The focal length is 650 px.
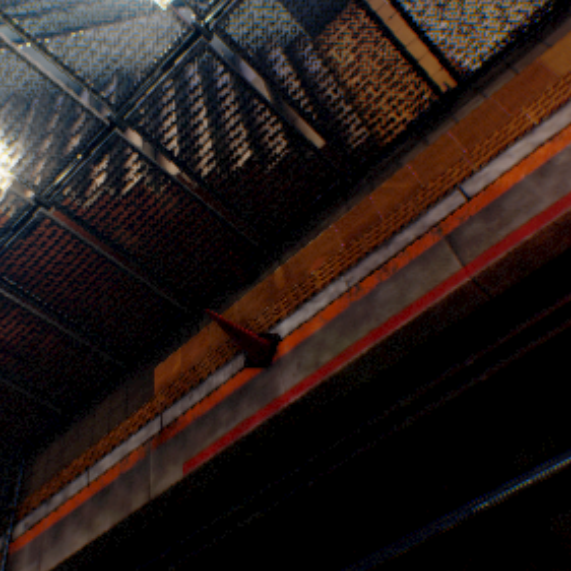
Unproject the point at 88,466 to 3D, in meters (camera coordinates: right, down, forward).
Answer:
(-2.57, 2.33, 8.12)

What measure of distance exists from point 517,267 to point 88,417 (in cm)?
595

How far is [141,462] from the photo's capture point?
7.43 meters

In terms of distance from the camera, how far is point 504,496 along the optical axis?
5464 mm

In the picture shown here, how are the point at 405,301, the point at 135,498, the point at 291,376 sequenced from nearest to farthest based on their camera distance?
the point at 405,301, the point at 291,376, the point at 135,498

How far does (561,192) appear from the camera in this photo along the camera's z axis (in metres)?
5.60

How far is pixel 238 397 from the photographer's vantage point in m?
6.89

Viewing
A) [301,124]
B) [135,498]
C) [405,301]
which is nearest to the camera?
[405,301]

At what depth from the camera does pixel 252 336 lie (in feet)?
22.5

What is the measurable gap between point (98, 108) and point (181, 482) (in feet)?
19.2

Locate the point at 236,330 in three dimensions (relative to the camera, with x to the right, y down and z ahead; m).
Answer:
(-0.54, 0.46, 6.73)

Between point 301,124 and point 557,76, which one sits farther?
point 301,124

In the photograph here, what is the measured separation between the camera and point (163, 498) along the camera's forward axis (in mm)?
6956

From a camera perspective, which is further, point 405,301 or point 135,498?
point 135,498

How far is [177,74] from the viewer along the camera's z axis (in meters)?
6.44

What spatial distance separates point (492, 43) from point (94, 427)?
21.6 feet

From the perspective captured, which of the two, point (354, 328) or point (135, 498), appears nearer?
point (354, 328)

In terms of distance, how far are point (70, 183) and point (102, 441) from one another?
3.42m

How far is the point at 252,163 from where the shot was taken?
291 inches

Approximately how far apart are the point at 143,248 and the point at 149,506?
2.90 meters

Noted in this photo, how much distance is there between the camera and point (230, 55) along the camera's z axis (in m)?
10.6

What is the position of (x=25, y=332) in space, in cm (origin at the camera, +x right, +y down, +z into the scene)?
(-351, 63, 830)

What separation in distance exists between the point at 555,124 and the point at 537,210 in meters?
0.91
